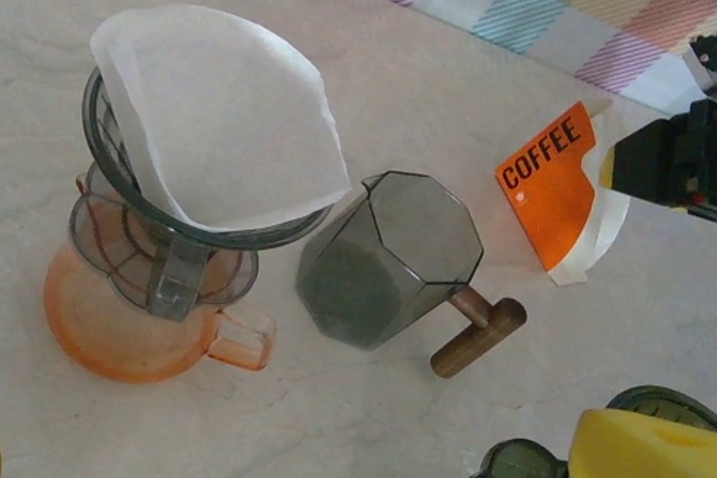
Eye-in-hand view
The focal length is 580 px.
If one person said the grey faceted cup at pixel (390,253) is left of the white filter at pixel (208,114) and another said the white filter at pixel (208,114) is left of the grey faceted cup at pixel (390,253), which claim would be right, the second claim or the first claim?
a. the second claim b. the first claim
a.
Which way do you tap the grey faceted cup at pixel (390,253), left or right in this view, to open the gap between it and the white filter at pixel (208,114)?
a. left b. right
b.
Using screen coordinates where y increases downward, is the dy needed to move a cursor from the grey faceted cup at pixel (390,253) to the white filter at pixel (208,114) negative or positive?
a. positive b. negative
b.
